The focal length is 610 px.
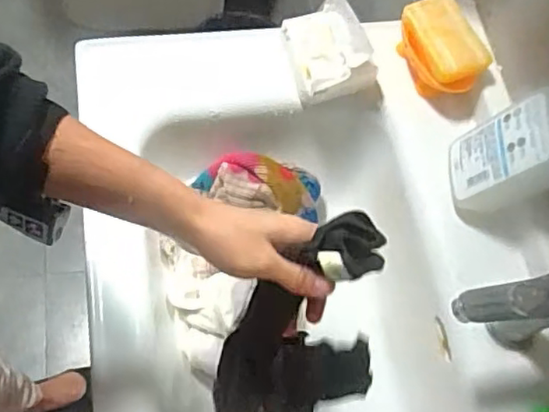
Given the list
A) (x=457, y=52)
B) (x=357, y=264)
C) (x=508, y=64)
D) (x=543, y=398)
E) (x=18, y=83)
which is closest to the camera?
(x=18, y=83)

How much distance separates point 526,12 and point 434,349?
40.9 cm

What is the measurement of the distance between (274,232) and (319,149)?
351 mm

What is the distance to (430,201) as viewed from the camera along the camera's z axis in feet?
2.39

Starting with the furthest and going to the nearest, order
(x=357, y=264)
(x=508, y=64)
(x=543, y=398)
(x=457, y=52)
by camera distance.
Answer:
(x=508, y=64) > (x=457, y=52) > (x=543, y=398) > (x=357, y=264)

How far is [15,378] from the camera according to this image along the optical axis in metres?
1.10

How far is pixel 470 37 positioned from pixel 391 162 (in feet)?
0.54

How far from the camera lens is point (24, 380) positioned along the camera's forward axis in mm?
1152

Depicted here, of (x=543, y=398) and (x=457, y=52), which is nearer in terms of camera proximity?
(x=543, y=398)

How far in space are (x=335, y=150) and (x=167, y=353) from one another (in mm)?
322

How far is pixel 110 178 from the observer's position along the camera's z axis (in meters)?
0.42

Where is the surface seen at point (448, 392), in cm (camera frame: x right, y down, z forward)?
(18.3, 20.1, 68.2)

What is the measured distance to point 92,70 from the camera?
73.1 cm

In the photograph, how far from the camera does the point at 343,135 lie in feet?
2.53

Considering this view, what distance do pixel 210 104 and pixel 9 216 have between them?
34.8 cm

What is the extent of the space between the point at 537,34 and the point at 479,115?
11.6 cm

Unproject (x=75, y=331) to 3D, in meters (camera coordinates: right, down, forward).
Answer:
(-0.447, 0.282, 1.320)

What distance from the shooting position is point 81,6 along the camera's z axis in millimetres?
1603

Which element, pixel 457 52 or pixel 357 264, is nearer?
pixel 357 264

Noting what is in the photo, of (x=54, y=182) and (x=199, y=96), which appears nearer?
(x=54, y=182)

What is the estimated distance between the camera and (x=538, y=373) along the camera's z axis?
64.4 centimetres

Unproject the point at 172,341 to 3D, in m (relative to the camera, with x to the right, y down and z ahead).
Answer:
(-0.114, 0.150, 0.663)

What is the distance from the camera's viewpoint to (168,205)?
0.43 metres
